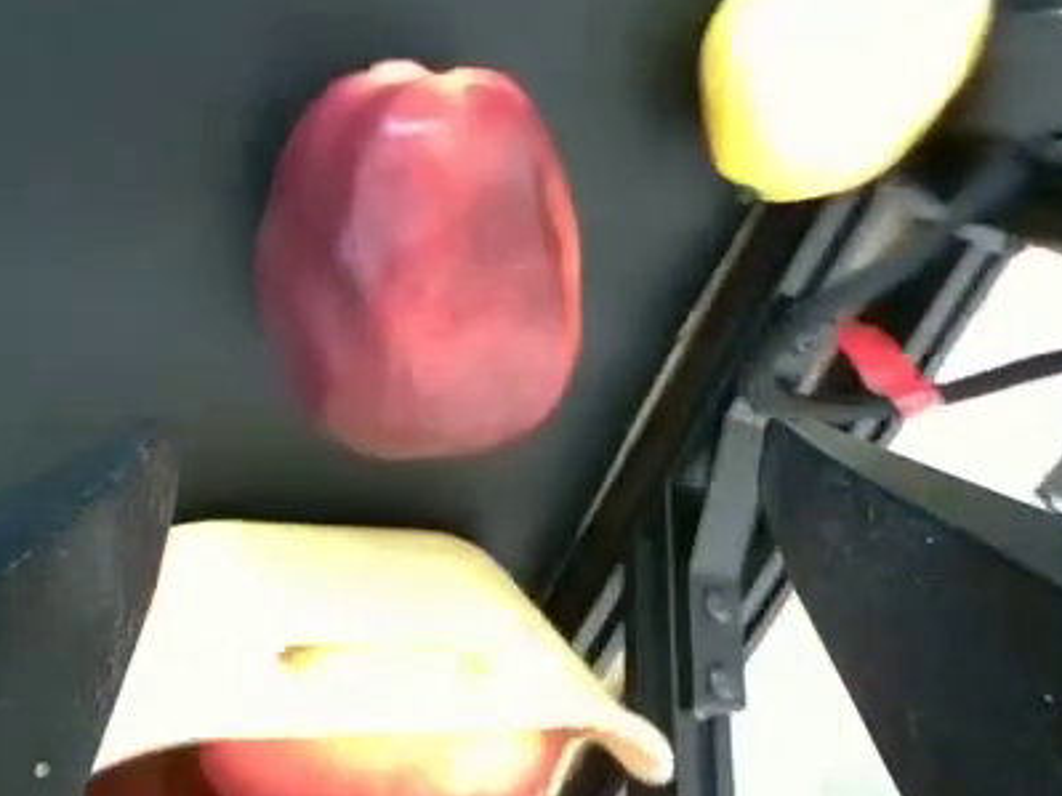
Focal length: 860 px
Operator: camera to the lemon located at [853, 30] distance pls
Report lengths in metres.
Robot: 0.18 m.
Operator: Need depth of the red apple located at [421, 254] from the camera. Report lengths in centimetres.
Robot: 15 cm.
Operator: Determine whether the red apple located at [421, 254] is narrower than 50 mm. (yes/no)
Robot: No.
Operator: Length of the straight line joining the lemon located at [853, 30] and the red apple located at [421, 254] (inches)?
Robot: 4 in.
